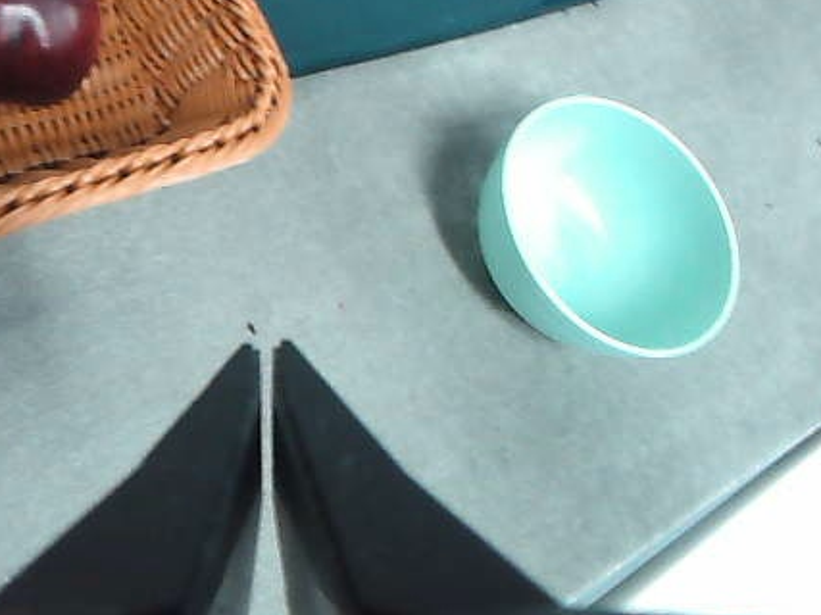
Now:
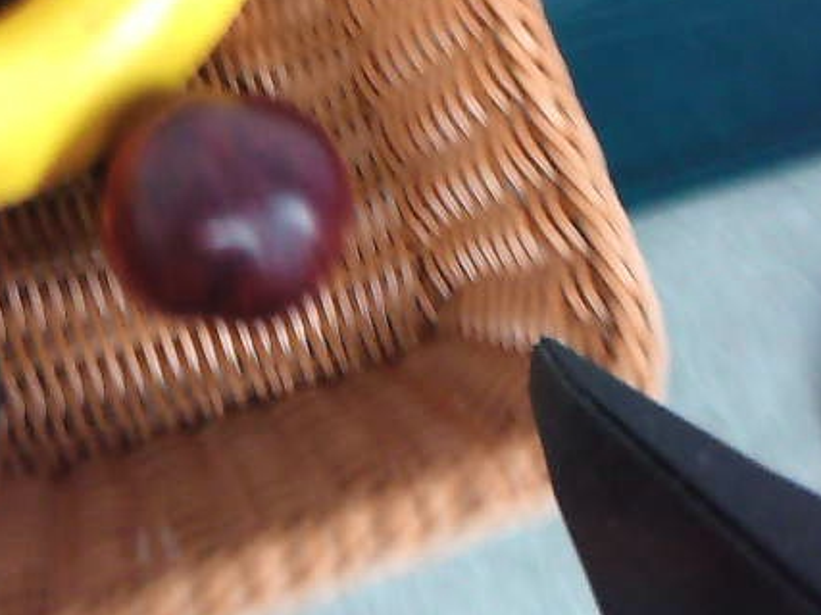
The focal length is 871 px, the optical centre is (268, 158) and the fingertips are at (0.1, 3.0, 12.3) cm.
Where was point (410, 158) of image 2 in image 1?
[144, 23]
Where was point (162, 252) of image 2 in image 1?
out of view
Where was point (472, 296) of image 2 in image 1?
[186, 97]
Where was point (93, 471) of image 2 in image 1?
out of view
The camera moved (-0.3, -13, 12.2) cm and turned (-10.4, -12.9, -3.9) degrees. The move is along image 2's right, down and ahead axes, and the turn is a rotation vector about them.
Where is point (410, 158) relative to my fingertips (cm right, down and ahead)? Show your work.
Same point in image 1: (144, 23)
Lens distortion: small
With the camera's turn undone = (144, 23) rotated by (10.4, 12.9, 3.9) degrees = (356, -147)
Shift in y = -147 - 158 = -305 px
Pixels from centre = -147 - 158 = -305 px
Depth = (focal length * move down - pixels from centre * move ahead) / shift = (871 * (-13) - (-305) * 12.2) / (-305) = (-11323 - (-3721)) / (-305) = -7602 / (-305) = 24.9 cm
Right of the camera = (x - centre x) * depth / focal length = (410 - 268) * 24.9 / 871 = 4.1 cm
Down from the camera = (y - centre y) * depth / focal length = (158 - 158) * 24.9 / 871 = 0.0 cm
Offset = (right, down, depth) - fingertips = (4.1, 0.0, 24.9) - (0.1, 3.0, 12.3) = (4.0, -3.0, 12.6) cm
If I closed now, would that point be between the fingertips? no
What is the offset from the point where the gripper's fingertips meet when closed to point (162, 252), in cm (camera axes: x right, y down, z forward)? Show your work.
Same point in image 1: out of view, so can't triangulate
Estimated depth ≈ 19.0 cm
Right of the camera = (x - centre x) * depth / focal length = (162 - 268) * 19.0 / 871 = -2.3 cm
Down from the camera = (y - centre y) * depth / focal length = (252 - 158) * 19.0 / 871 = 2.1 cm
Offset = (right, down, depth) - fingertips = (-2.3, 2.1, 19.0) - (0.1, 3.0, 12.3) = (-2.4, -0.9, 6.7) cm
If I closed now, would that point be between the fingertips? no
